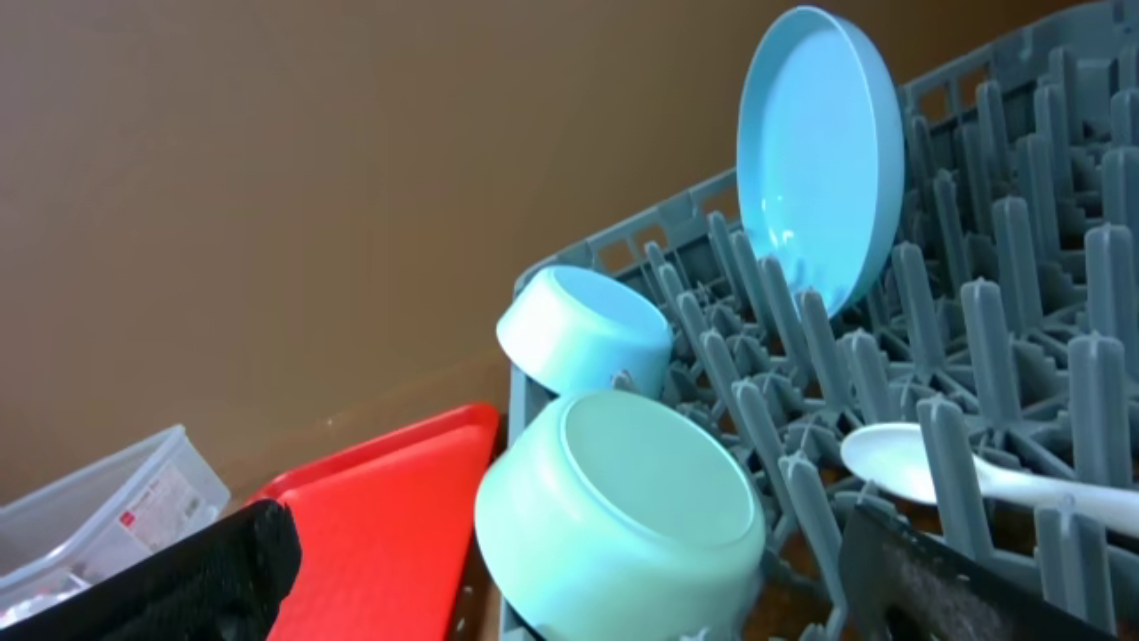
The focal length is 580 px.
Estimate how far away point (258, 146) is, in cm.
54.9
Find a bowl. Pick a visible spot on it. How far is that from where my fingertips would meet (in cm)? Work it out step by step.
Where the fingertips would meet: at (562, 531), depth ≈ 9.5 cm
Bowl: at (623, 527), depth ≈ 18.9 cm
Forward = object depth - fingertip depth = 18.9 - 9.5 = 9.4 cm
Right of the fingertips ≈ 2.0 cm
Down from the fingertips ≈ 3.4 cm
Distance = sqrt(forward^2 + right^2 + down^2) = sqrt(9.4^2 + 2.0^2 + 3.4^2) = 10.2 cm
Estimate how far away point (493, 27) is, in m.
0.496
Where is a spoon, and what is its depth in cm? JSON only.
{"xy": [883, 447], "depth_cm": 25.2}
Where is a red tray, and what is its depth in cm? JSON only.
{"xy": [381, 499], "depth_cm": 48.2}
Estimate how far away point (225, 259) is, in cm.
60.2
